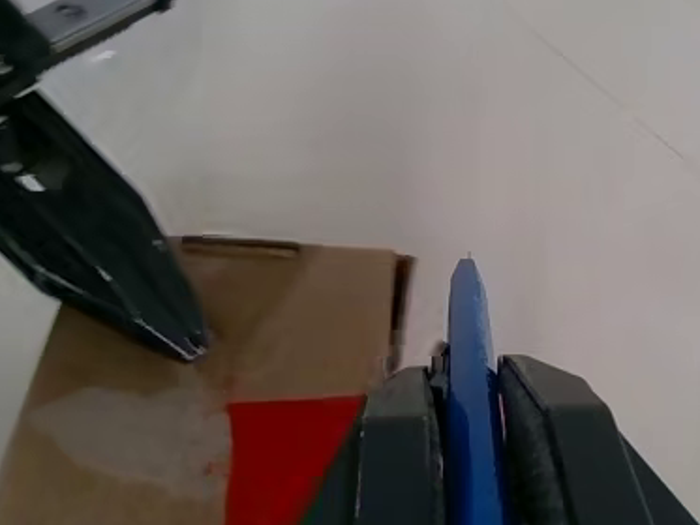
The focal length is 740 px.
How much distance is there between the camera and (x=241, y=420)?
0.563 ft

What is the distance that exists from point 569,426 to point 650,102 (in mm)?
299

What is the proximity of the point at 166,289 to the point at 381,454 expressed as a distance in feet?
0.40

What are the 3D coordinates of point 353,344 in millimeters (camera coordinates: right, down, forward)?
(1, 20, 184)

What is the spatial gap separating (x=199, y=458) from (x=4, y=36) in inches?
3.95

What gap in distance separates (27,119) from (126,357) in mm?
58

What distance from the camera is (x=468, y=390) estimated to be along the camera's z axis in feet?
0.27

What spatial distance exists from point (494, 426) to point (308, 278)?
12.4 centimetres

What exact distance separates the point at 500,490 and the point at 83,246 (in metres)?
0.13

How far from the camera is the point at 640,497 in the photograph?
0.06m

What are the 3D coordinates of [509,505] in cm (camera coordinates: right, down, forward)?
(1.5, 2.3, 6.9)

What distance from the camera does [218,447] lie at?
168mm

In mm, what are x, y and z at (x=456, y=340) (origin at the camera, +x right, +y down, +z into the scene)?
(14, 10, 95)

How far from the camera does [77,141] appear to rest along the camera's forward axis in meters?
0.18

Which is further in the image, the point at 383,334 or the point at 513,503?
the point at 383,334

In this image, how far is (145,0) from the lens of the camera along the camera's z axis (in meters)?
0.20

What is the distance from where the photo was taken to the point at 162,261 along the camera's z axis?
0.597ft

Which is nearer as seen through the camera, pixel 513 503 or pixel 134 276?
pixel 513 503

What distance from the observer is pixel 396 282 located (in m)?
0.20

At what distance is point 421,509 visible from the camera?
0.06 metres
